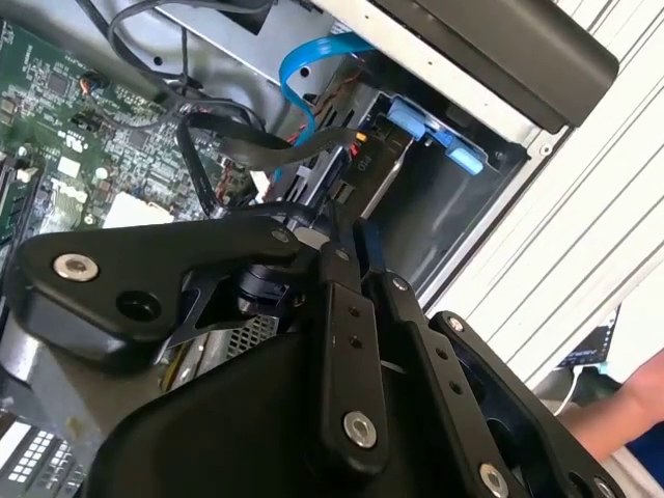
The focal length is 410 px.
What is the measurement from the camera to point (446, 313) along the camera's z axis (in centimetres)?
12.3

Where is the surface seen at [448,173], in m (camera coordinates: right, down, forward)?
(0.068, -0.042, 0.235)

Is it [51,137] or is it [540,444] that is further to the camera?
[51,137]

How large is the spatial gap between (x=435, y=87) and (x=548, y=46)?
45mm

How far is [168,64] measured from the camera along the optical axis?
290 mm

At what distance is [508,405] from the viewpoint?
0.098 m

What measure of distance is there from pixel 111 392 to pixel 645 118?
0.416 metres

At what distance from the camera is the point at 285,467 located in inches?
2.51

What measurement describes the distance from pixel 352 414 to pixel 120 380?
0.129ft

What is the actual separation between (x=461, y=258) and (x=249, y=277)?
11.7 cm

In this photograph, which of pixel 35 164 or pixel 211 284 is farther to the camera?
pixel 35 164

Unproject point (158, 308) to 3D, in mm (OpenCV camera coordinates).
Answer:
(-31, 11, 74)

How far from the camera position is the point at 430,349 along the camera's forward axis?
9.6 cm

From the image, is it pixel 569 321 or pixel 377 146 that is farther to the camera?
pixel 569 321

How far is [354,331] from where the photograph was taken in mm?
91

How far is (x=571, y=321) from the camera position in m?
0.424

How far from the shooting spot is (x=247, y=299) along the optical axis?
0.110 meters

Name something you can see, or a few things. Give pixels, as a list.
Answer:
- blue flat cable (310, 57)
